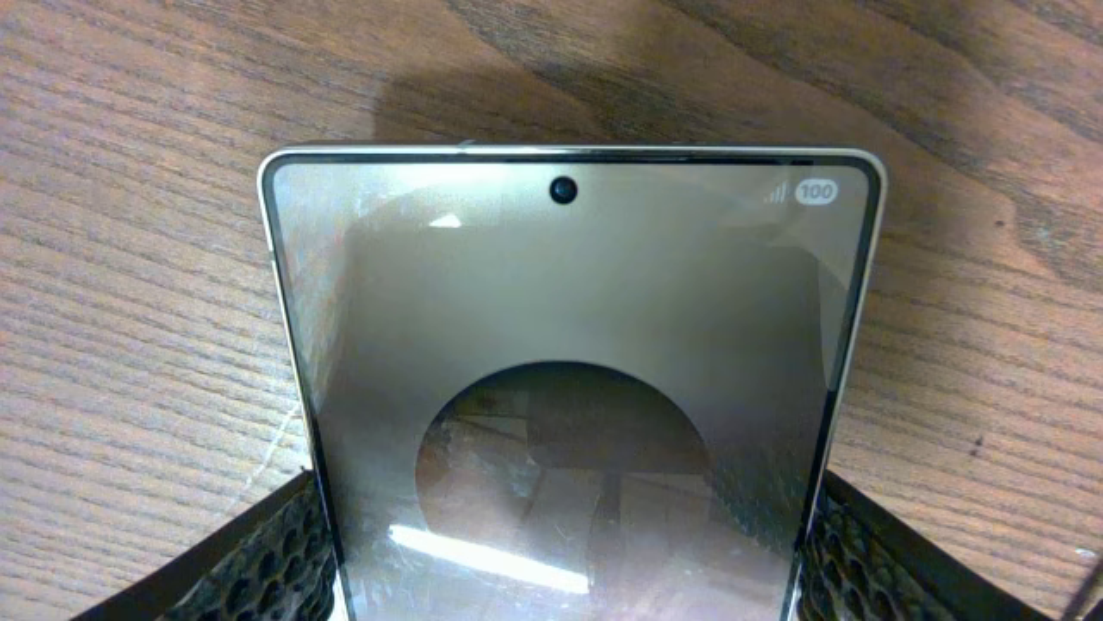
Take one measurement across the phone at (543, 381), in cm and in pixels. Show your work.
True span ≈ 8.2 cm
Opposite edges: (299, 381), (843, 381)
Span in the image = 843 - 299 = 544 px
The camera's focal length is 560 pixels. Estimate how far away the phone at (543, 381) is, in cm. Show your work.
Distance from the camera = focal length * true span / span in the image = 560 * 8.2 / 544 = 8.4 cm
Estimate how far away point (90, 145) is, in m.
0.096
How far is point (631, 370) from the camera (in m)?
0.082
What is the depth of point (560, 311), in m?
0.079
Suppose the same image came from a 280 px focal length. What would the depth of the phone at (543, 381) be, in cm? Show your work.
Distance from the camera = focal length * true span / span in the image = 280 * 8.2 / 544 = 4.2 cm
